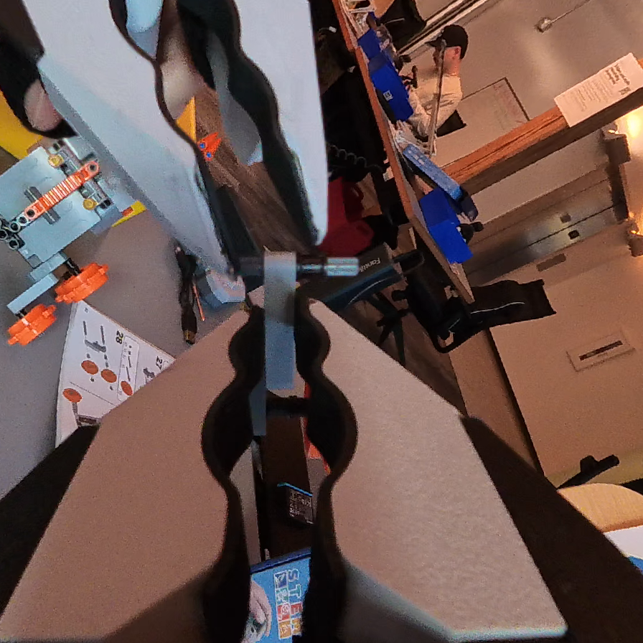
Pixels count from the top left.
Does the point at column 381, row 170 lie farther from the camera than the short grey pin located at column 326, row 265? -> Yes
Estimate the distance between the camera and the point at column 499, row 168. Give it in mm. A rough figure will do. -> About 3686 millimeters
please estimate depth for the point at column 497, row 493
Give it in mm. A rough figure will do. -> About 82 millimeters
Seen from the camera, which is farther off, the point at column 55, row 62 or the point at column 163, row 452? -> The point at column 55, row 62
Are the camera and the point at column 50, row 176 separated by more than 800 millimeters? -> No
